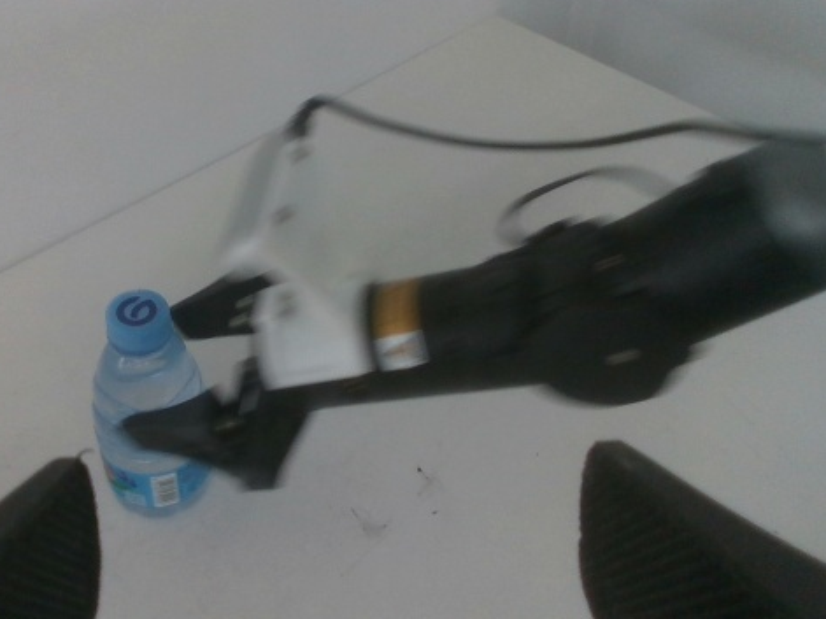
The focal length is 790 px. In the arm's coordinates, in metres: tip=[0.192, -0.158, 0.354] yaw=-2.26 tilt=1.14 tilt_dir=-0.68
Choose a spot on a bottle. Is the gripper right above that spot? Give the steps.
Bottle: pixel (146, 377)
Going straight down, the gripper lands: below the picture
Offset right in the picture ≈ -0.097 m
Offset up in the picture ≈ 0.188 m
Picture right, in the arm's axes = (cos(yaw), sin(yaw)) = (cos(-2.26), sin(-2.26)) = (-0.636, -0.772)
Picture up, in the arm's axes = (-sin(yaw), cos(yaw)) = (0.772, -0.636)
Move = offset right * picture right + offset up * picture up = -0.097 * (-0.636, -0.772) + 0.188 * (0.772, -0.636) = (0.207, -0.045) m
Target = tip + move = (0.192, -0.158) + (0.207, -0.045) = (0.399, -0.203) m
Length of the move = sqrt(0.207^2 + (-0.045)^2) = 0.212 m
Lined up (within 0.02 m)? 0.212 >= 0.02, so no
